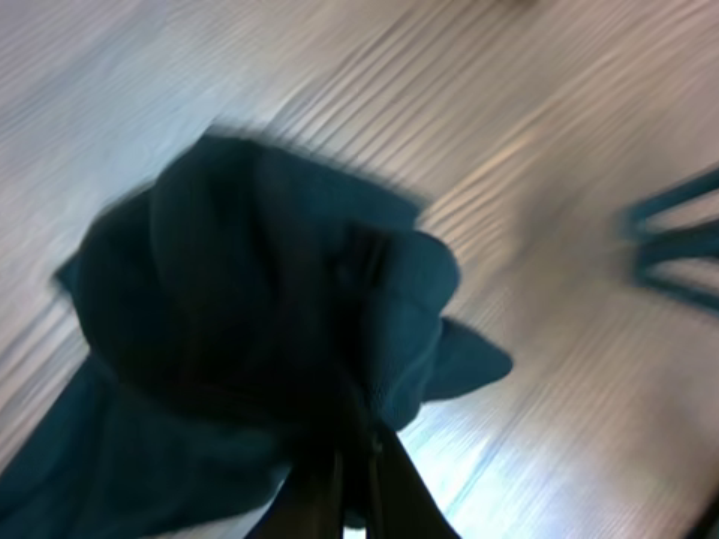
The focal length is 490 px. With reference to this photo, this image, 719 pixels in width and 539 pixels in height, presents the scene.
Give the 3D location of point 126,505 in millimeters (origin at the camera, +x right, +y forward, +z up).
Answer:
(-140, 289, -141)

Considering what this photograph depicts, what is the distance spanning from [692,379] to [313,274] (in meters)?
0.357

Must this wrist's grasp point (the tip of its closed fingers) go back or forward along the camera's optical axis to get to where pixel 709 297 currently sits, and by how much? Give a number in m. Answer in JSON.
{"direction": "forward", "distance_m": 0.090}

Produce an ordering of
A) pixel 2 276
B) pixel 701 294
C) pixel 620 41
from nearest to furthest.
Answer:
pixel 701 294 < pixel 2 276 < pixel 620 41

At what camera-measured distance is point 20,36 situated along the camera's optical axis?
0.950 ft

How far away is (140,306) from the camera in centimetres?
29.5

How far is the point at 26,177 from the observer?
289mm

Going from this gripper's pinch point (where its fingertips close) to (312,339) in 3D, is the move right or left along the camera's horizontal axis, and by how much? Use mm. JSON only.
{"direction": "left", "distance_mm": 29}

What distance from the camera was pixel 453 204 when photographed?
365 mm

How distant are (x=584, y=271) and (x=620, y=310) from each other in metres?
0.049

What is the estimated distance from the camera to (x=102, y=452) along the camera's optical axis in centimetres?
28.7

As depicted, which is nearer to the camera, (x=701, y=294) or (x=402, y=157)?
(x=701, y=294)

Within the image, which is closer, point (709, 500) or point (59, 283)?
point (59, 283)

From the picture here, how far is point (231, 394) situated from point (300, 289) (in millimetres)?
76

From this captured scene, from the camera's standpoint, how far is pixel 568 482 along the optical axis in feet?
1.279

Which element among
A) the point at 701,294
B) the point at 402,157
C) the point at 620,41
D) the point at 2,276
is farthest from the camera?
the point at 620,41

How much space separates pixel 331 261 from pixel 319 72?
0.440ft

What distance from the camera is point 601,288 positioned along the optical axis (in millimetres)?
401

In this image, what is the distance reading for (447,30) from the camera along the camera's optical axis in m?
0.366

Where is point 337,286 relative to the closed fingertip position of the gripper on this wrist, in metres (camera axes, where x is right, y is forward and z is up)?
(-0.013, 0.222, 0.023)

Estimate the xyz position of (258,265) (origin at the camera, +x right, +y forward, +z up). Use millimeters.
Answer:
(-63, 305, 2)

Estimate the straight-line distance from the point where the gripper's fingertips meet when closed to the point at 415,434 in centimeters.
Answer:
27.6

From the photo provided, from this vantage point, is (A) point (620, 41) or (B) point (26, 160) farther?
(A) point (620, 41)

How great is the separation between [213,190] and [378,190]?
113 mm

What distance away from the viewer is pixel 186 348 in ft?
0.967

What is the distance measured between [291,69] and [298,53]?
0.013 metres

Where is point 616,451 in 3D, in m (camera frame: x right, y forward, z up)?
(0.215, 0.403, -0.152)
